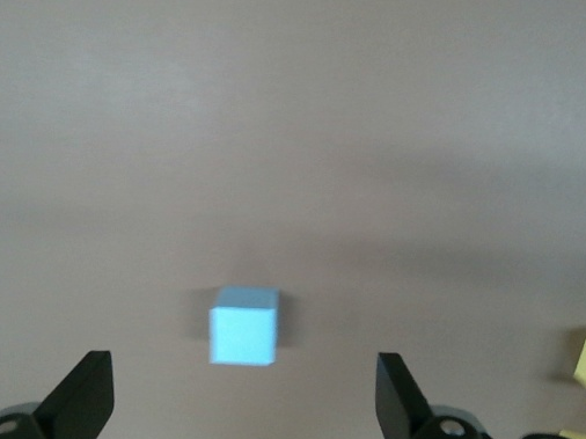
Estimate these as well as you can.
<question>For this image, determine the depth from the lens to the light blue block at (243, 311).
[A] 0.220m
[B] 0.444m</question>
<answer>B</answer>
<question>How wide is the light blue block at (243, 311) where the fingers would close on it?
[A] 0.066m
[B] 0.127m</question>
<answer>A</answer>
